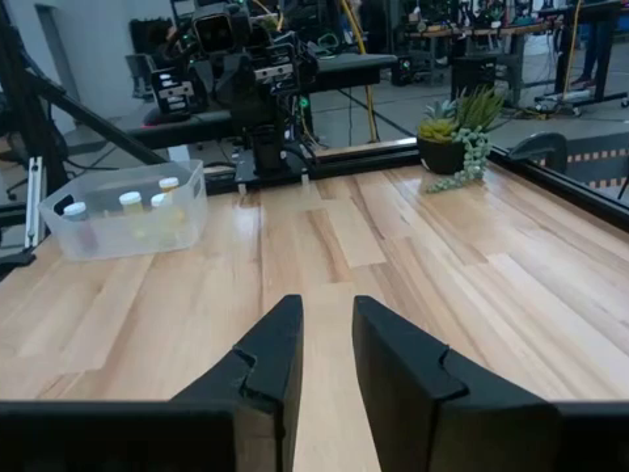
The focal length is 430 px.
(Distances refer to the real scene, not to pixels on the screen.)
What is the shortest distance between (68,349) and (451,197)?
51.1cm

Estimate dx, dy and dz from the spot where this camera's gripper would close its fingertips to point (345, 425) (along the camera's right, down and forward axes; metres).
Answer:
(0.016, 0.110, 0.179)

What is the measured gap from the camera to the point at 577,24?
12.456ft

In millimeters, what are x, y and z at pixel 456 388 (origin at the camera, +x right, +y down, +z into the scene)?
(20, 22, 62)

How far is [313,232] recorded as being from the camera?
1.825 ft

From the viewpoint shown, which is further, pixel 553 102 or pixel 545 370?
pixel 553 102

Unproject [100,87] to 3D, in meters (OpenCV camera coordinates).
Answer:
(-2.246, -1.559, 4.316)

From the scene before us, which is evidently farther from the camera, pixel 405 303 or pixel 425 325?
pixel 405 303

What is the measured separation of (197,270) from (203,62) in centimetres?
25.6

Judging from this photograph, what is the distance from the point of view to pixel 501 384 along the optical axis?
0.211 feet

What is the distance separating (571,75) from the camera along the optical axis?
4.114 metres

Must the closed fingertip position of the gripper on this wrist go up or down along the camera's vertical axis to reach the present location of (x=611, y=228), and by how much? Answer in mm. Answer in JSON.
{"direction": "up", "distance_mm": 27}

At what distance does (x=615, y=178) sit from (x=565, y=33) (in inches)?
77.05

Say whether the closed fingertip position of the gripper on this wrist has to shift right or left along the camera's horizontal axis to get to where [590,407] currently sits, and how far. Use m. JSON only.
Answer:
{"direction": "right", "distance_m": 0.019}

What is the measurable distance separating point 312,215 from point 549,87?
4.744 meters

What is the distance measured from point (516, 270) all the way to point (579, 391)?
152 mm

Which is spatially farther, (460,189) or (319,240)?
(460,189)

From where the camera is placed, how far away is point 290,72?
1.756 ft

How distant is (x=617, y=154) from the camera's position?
10.167ft

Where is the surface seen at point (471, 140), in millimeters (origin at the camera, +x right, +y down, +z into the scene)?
(237, -144, 657)

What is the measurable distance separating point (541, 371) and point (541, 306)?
7.7cm

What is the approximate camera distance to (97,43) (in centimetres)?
416.6

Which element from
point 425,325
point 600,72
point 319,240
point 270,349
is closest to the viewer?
point 270,349

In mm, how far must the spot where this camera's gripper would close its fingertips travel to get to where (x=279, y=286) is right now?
343

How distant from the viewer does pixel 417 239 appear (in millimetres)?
511

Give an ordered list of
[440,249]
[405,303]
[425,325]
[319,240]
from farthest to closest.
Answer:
[319,240], [440,249], [405,303], [425,325]

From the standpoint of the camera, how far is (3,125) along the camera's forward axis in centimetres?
78.4
